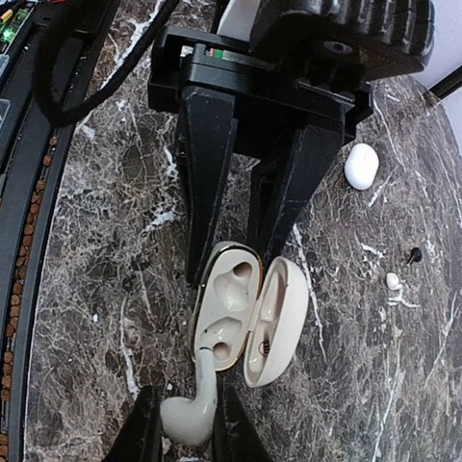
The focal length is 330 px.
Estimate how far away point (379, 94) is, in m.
0.440
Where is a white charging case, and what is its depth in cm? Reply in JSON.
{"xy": [240, 317], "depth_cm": 12.6}
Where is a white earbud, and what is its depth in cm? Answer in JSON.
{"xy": [187, 418], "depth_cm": 7.4}
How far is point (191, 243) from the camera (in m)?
0.131
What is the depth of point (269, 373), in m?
0.113
